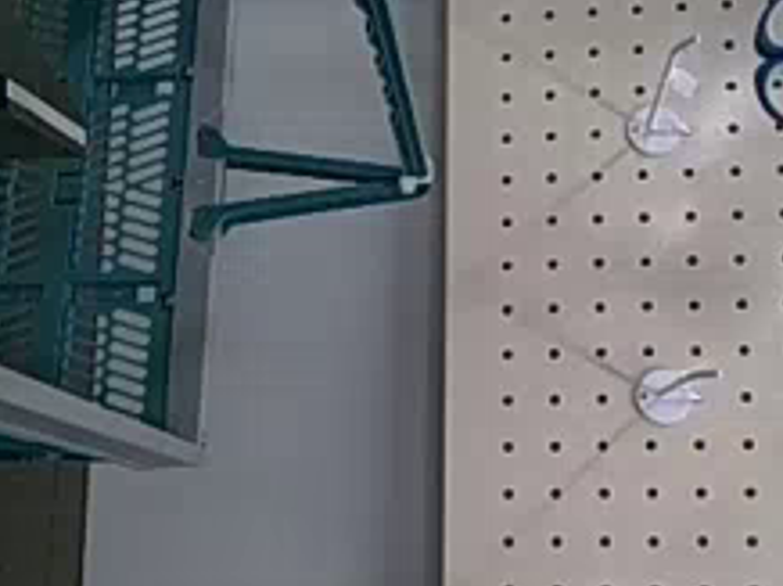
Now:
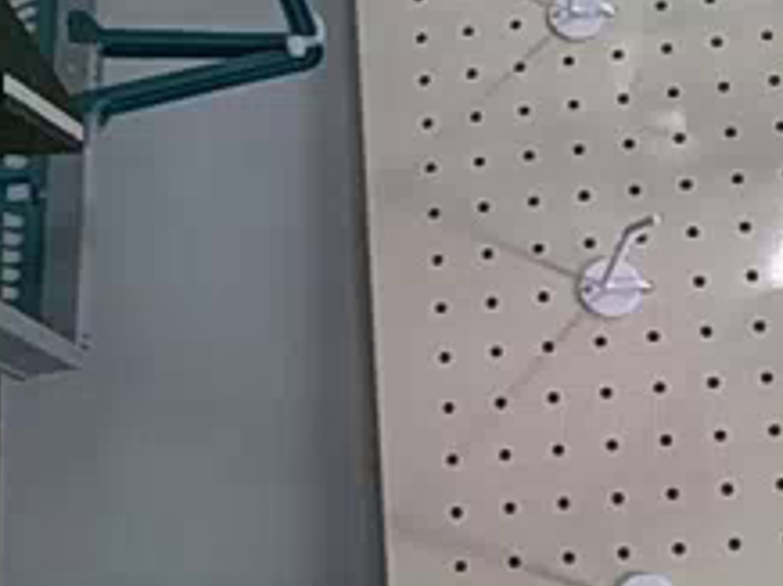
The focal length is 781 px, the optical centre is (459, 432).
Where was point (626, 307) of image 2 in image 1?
[677, 416]
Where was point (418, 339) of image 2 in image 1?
[485, 428]
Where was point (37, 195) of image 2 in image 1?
[165, 300]
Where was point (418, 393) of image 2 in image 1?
[482, 478]
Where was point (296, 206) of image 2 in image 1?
[375, 281]
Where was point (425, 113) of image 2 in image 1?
[505, 212]
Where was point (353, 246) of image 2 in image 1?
[427, 324]
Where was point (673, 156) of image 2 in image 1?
[732, 276]
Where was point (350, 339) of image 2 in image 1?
[418, 413]
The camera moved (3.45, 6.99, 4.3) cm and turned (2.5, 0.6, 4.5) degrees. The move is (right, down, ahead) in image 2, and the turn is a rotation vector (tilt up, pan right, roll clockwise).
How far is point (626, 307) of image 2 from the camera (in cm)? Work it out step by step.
In image 1: (677, 416)
Lens distortion: small
Corrected for the turn = (677, 416) rotated by (-2.5, -0.6, -4.5) degrees = (668, 433)
Disparity in y = 433 - 307 = 126 px
Pixels from centre = 433 - 432 = 1 px
Depth = (focal length · move down - pixels from centre · move ahead) / disparity = (781 · 6.99 - 1 · 4.3) / 126 = (5459.19 - 4.3) / 126 = 5454.89 / 126 = 43.3 cm
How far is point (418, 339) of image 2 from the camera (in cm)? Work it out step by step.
In image 1: (485, 428)
Lens distortion: small
Corrected for the turn = (485, 428) rotated by (-2.5, -0.6, -4.5) degrees = (478, 460)
Disparity in y = 460 - 339 = 121 px
Pixels from centre = 460 - 432 = 28 px
Depth = (focal length · move down - pixels from centre · move ahead) / disparity = (781 · 6.99 - 28 · 4.3) / 121 = (5459.19 - 120.4) / 121 = 5338.79 / 121 = 44.1 cm
